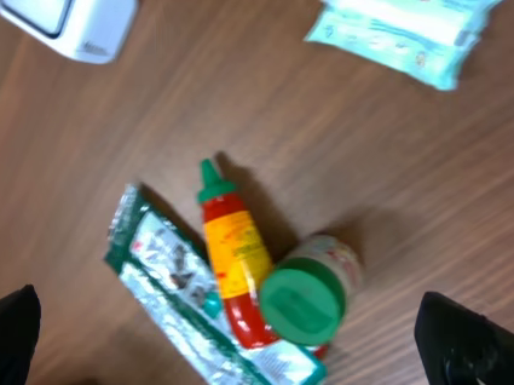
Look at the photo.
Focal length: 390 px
(1) Going by the photo, to move the red squeeze bottle to where the package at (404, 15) is, would you go right or left?
Solution: right
(2) Judging by the image, which way, down or up, should the package go to reach the red squeeze bottle?
Solution: down
